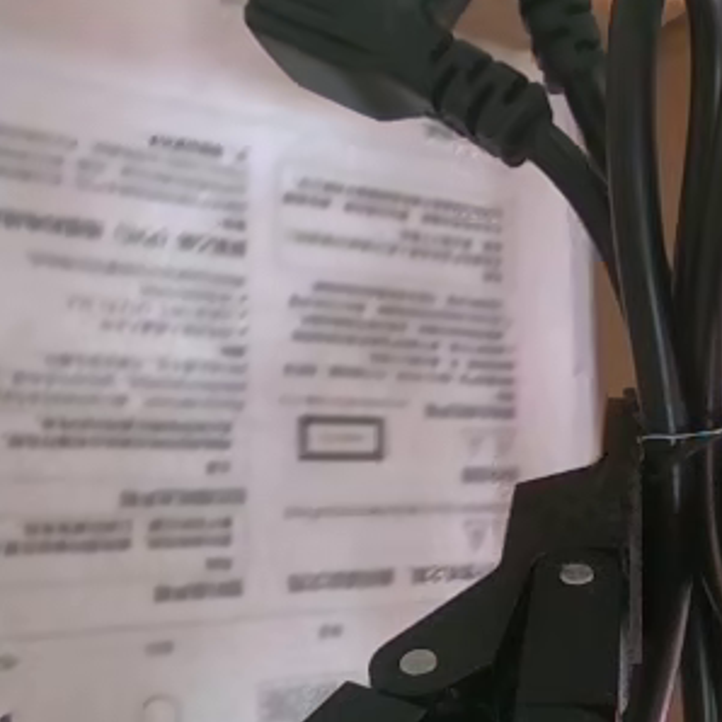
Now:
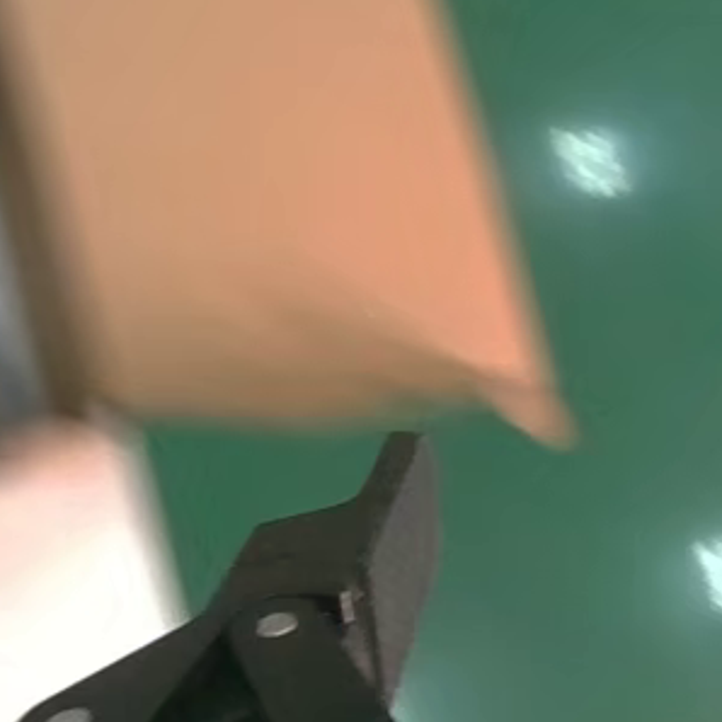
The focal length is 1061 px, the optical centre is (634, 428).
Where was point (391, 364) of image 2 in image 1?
out of view
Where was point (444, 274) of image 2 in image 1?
out of view
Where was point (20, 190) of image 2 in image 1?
hidden
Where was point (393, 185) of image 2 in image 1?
out of view
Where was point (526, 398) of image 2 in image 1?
out of view
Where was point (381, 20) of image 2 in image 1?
out of view
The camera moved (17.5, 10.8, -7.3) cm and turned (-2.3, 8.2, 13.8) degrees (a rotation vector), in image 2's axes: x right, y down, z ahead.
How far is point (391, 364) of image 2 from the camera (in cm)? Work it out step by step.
Match in image 1: out of view, so can't triangulate
Estimated depth ~ 43.0 cm
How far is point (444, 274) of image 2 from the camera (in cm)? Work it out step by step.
Match in image 1: out of view, so can't triangulate
Estimated depth ~ 46.3 cm
